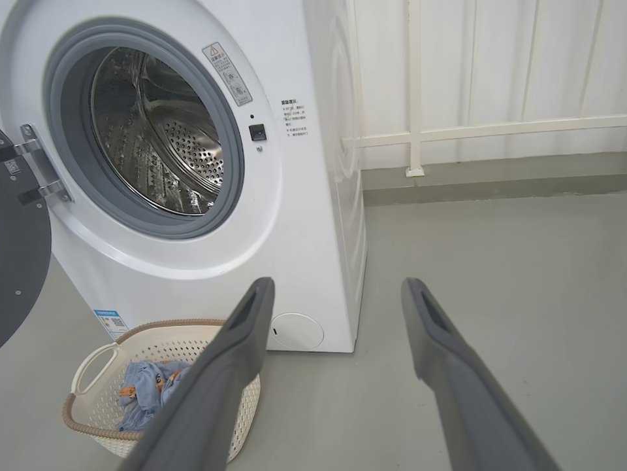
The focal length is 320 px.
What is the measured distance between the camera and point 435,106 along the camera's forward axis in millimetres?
1155

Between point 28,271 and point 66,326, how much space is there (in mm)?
471

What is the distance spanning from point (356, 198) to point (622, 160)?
1.05 meters

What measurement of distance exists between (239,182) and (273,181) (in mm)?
57

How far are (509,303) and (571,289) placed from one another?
0.15m

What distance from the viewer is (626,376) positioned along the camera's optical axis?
0.49 m

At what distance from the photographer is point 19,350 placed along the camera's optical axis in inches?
33.15

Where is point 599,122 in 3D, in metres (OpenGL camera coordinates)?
(0.956, 0.379, -1.019)

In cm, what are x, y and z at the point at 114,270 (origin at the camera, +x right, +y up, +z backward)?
(-37.6, -6.6, -62.8)

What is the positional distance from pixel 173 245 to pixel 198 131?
289mm

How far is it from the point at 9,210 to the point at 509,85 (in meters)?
1.35

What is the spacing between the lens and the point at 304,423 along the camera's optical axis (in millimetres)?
541

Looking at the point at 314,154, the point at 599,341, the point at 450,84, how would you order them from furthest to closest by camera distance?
1. the point at 450,84
2. the point at 599,341
3. the point at 314,154

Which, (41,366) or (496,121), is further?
(496,121)

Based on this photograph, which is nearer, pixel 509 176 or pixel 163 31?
pixel 163 31

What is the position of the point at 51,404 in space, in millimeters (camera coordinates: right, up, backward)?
(-538, -347, -668)

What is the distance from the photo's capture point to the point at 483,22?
0.99 m

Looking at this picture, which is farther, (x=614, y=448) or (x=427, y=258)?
(x=427, y=258)

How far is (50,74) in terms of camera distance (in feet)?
1.51

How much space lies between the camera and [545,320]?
62.8cm

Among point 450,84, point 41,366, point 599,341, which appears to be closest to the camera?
point 599,341

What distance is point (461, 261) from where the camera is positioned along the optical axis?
0.84 metres

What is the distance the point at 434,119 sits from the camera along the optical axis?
1.18 meters
